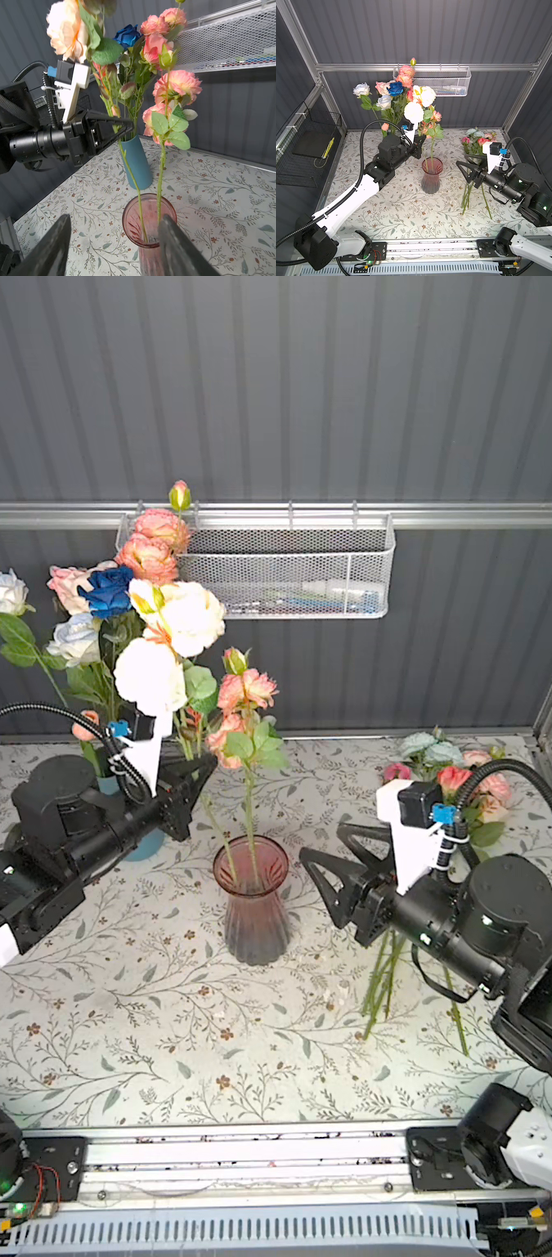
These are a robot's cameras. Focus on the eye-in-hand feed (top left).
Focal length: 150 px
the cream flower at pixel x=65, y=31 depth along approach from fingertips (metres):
0.167
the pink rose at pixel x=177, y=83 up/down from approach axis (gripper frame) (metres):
up 0.044
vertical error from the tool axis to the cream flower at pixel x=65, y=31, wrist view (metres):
up 0.109
